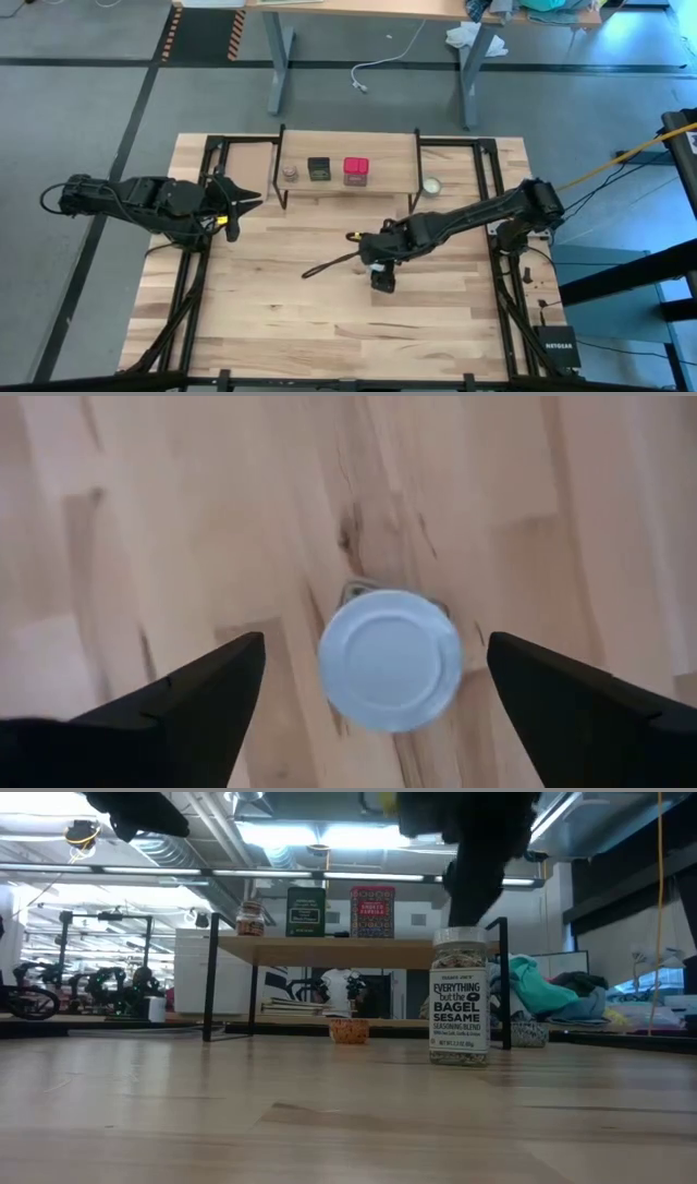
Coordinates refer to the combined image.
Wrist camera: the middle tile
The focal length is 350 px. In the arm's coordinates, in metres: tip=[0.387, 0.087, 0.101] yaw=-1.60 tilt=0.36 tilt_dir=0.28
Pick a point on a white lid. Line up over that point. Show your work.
White lid: pixel (389, 657)
Going straight down, the gripper lands at: (381, 650)
Error right in the image: about 0.003 m
Error up in the image: about -0.002 m
Image right, in the arm's axes = (cos(yaw), sin(yaw)) = (cos(-1.60), sin(-1.60)) = (-0.029, -1.000)
Image up, in the arm's axes = (-sin(yaw), cos(yaw)) = (1.000, -0.029)
Move = error right * image right + error up * image up = 0.003 * (-0.029, -1.000) + (-0.002) * (1.000, -0.029) = (-0.002, -0.003) m
Goal = tip + move = (0.387, 0.087) + (-0.002, -0.003) = (0.385, 0.084) m
Distance to move = sqrt((-0.002)^2 + (-0.003)^2) = 0.004 m
Lined up to begin with (within 0.02 m)? 0.004 < 0.02, so yes
